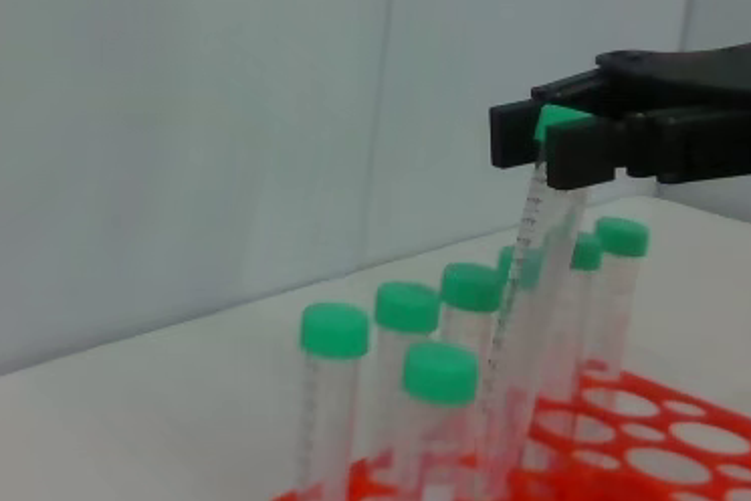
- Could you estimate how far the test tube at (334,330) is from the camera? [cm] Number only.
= 36.7
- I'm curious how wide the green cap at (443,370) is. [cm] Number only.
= 2.0
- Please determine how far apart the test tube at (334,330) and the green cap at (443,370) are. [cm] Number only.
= 3.7
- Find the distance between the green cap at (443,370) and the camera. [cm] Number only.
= 34.4
